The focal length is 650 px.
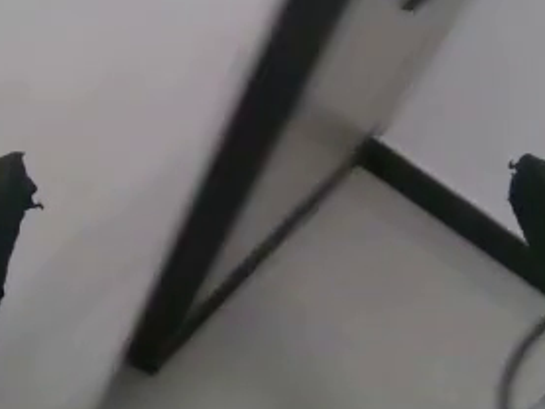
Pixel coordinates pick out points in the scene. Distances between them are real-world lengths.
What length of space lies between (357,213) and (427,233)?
16.6cm

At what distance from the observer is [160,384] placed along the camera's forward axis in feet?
2.731

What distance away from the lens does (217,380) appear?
877mm

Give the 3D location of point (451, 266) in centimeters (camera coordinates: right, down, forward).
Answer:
(34.4, 12.0, 129.4)

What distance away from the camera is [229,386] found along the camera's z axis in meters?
0.879

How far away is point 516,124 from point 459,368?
457 millimetres

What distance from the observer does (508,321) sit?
123.3cm

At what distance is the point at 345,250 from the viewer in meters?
1.181

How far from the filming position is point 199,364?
0.880m

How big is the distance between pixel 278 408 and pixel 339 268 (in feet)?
1.039

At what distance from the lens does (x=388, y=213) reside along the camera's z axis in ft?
4.334

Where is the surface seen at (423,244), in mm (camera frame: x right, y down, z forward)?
(293, 78, 1304)

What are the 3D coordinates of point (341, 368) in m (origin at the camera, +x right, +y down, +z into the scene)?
(0.100, 0.248, 0.993)

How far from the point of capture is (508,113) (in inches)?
47.90

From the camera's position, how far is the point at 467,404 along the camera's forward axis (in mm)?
1063
